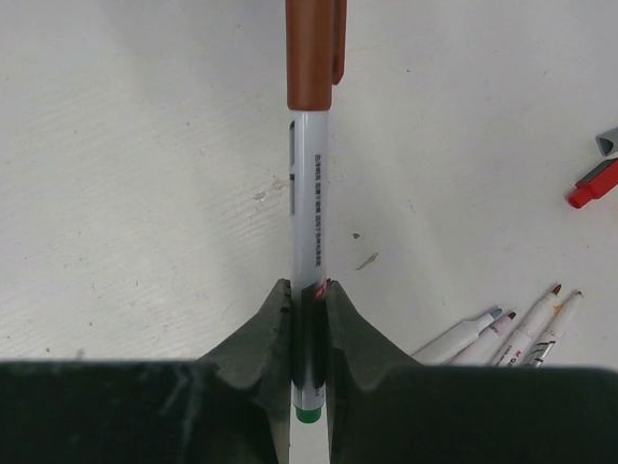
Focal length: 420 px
Estimate the distance from the camera to the dark red cap located at 313,44. (in millimeters)
Answer:
roughly 95 mm
Between the pen located at 309,194 and point 366,448, what's closest to the camera?
Answer:
point 366,448
point 304,155 or point 214,317 nearer to camera
Answer:
point 304,155
Relative to the camera, is point 8,136 nearer than point 300,391?
Answer:
no
How far back from the lens is point 398,204 (millimeters)?
Answer:
roughly 242 mm
I want to know how far point 148,91 is from the camera. (in millimeters)
Answer:
roughly 239 mm
